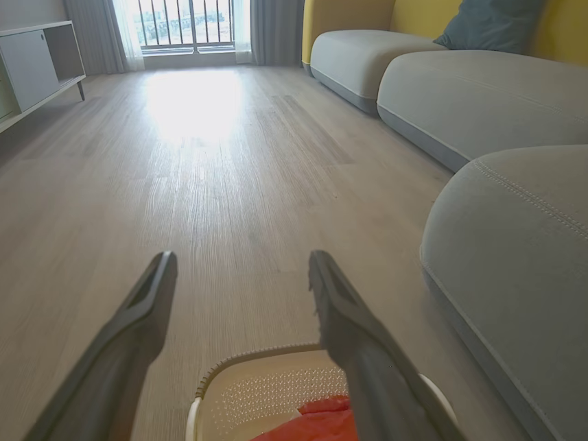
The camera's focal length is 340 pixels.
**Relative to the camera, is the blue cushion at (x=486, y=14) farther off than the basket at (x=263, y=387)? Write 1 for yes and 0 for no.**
1

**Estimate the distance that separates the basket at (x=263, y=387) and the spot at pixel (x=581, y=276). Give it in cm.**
43.0 cm

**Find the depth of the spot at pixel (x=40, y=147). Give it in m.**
1.505 m

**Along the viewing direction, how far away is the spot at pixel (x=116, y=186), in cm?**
118.9 cm

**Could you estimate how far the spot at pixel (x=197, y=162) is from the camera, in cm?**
138.7 cm

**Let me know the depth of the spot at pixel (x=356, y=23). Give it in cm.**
269.9 cm

